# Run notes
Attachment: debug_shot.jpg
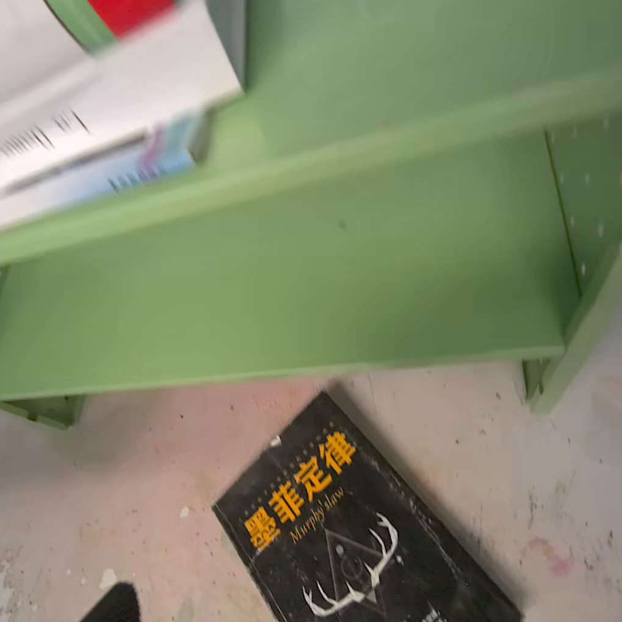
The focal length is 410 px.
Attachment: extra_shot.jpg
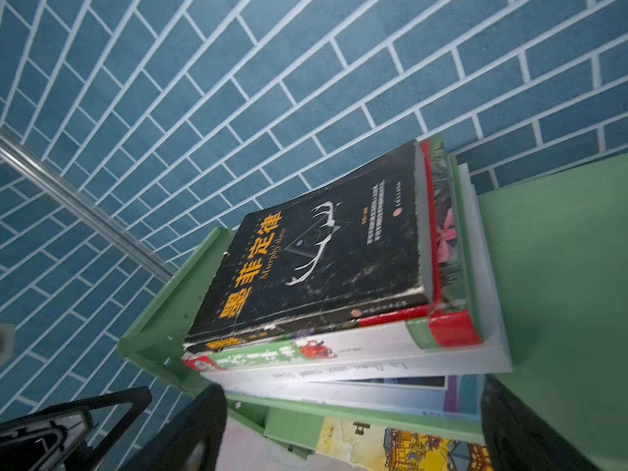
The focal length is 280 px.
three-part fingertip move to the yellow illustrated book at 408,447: right 7 cm, down 23 cm, forward 10 cm
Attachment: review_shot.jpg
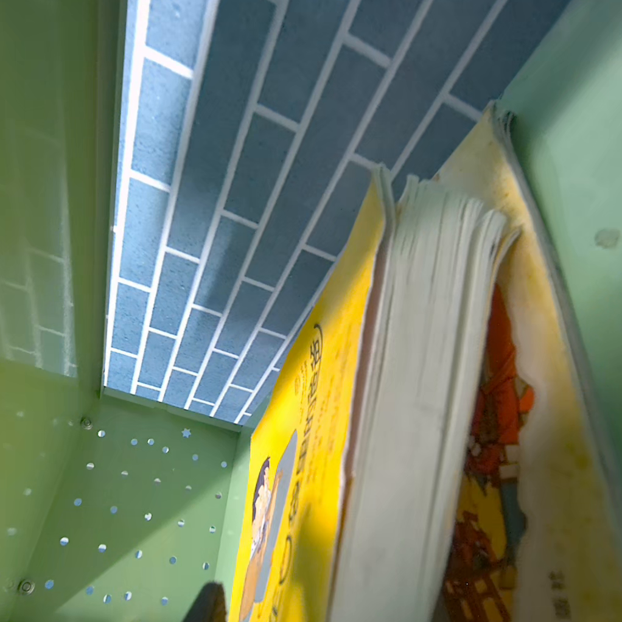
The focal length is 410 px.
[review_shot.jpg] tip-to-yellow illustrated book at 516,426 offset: right 6 cm, up 3 cm, forward 3 cm
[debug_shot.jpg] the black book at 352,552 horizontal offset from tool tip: right 5 cm
